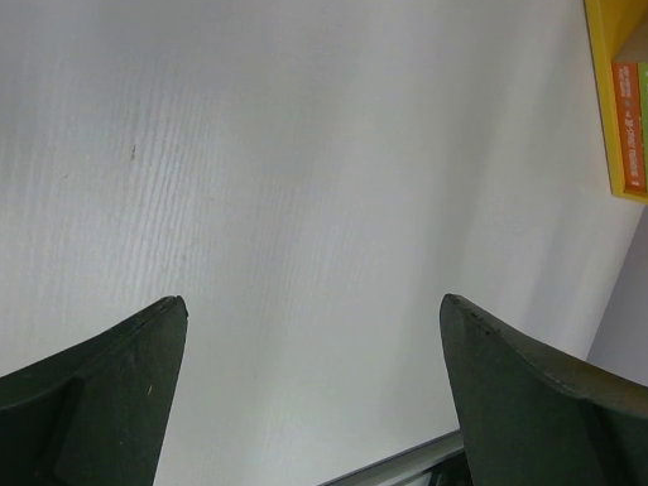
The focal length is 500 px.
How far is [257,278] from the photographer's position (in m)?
0.316

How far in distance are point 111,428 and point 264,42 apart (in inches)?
8.88

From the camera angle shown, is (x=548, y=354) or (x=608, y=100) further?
(x=608, y=100)

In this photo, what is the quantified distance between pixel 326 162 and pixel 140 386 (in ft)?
0.760

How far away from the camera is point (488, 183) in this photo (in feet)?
1.470

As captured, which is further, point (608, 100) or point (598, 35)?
point (608, 100)

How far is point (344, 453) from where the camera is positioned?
44.6cm

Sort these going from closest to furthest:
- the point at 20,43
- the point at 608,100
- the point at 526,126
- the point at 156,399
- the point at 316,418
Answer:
the point at 156,399 → the point at 20,43 → the point at 316,418 → the point at 526,126 → the point at 608,100

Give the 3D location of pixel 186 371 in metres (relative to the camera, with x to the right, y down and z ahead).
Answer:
(-0.086, 0.081, 0.305)

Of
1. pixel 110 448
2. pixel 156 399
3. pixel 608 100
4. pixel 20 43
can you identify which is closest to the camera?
pixel 110 448

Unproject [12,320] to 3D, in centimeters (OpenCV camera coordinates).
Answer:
(-15.0, 3.7, 23.0)

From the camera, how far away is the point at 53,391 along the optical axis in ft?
0.251

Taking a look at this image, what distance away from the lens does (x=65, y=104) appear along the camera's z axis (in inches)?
8.48

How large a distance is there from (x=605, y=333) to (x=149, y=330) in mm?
856

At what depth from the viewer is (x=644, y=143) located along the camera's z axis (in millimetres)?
545

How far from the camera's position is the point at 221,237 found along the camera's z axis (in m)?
0.290

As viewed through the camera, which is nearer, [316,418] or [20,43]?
[20,43]

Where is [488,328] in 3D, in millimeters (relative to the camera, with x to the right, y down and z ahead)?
(37, 19, 111)

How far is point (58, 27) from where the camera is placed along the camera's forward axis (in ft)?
0.671

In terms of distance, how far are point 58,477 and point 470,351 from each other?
89mm

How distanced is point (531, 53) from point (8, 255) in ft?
1.368

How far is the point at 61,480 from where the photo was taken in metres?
0.076

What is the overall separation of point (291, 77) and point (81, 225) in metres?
0.140
